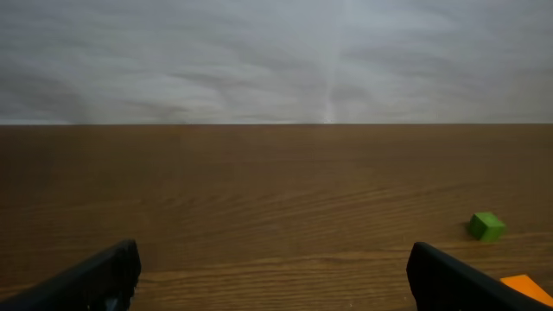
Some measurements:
the green cube at (486, 226) depth estimate	0.36 metres
estimated depth of the surface at (157, 66)	0.56 metres
the surface at (448, 28) depth estimate	0.62 metres
the surface at (390, 156) depth estimate	0.56 metres
